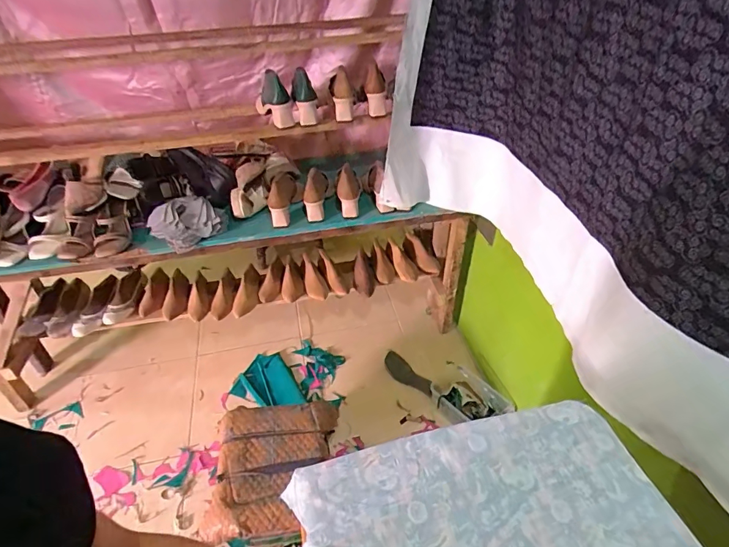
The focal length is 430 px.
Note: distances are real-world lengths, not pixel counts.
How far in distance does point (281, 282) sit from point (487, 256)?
76.1 centimetres

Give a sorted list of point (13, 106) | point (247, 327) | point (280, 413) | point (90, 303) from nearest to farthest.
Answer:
point (280, 413), point (13, 106), point (90, 303), point (247, 327)

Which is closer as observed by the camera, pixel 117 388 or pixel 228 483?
pixel 228 483

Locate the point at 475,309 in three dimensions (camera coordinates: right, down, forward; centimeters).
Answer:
(39.8, 12.8, 154.3)

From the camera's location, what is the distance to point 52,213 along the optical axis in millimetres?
1219

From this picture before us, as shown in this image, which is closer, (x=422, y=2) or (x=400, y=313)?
(x=422, y=2)

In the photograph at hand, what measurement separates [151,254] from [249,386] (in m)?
0.628

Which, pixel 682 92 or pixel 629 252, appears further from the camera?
pixel 629 252

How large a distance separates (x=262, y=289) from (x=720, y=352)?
1362mm

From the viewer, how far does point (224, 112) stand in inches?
53.10

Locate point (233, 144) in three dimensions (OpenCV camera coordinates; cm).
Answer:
(-37.6, -37.1, 123.5)

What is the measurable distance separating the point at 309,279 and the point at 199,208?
0.509m

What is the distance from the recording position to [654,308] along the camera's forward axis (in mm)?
652

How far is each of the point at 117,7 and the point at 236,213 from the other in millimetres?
580

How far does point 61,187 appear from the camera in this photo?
1248 mm

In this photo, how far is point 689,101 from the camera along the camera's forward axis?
587 mm

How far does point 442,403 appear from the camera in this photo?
1434mm

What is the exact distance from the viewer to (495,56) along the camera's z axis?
44.62 inches

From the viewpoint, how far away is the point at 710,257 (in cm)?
56.2

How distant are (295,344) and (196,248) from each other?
0.664 m

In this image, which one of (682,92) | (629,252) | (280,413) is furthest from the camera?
(280,413)

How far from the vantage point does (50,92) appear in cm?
126.2

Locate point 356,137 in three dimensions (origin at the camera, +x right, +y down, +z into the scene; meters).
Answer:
(-0.028, -0.498, 1.576)
